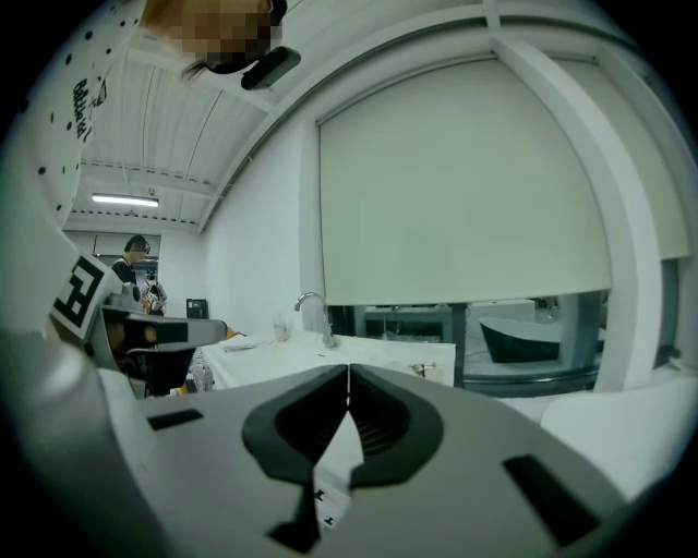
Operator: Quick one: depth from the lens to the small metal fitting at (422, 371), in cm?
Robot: 40.5 cm
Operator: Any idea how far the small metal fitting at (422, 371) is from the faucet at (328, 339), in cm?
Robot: 41.1 cm
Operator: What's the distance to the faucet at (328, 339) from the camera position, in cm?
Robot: 69.0 cm
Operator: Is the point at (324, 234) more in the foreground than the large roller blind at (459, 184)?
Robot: No
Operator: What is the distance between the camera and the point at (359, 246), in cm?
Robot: 92.5 cm
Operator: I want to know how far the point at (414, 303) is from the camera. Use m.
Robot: 0.770 m
